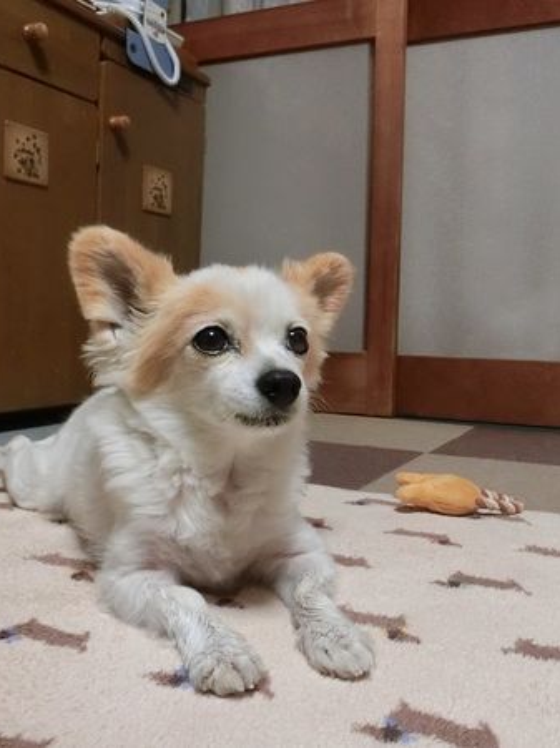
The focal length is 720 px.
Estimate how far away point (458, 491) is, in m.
0.63
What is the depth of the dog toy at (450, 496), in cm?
64.2
